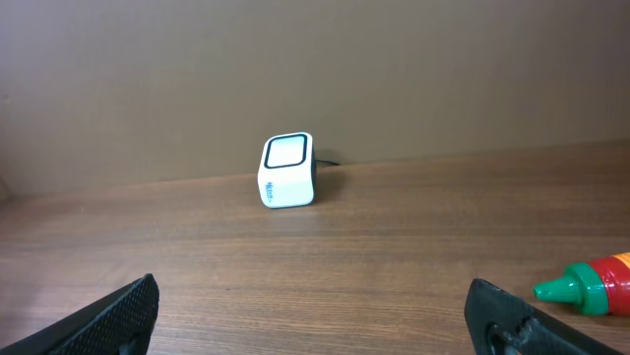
1. I'm aiming for the yellow label: left or right from here?
a. left
b. right
b
2. In the approach direction, what's the distance between the fingertips and the yellow label?
a. 26.8 centimetres
b. 13.9 centimetres
b
